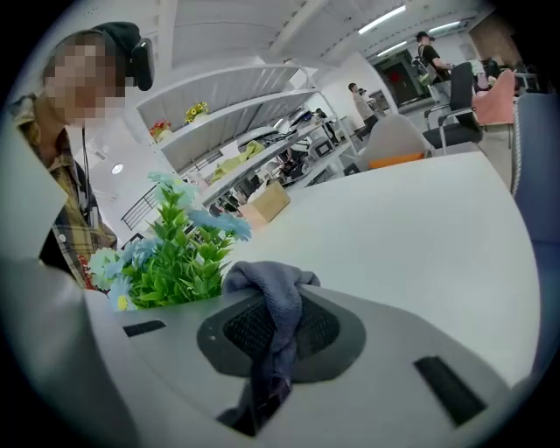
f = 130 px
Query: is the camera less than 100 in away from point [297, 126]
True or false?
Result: true
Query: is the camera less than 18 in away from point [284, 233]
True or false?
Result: true
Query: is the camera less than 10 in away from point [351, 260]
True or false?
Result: true
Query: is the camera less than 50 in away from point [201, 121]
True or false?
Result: true
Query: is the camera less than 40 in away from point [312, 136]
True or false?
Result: false
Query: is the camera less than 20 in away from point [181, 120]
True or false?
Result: false
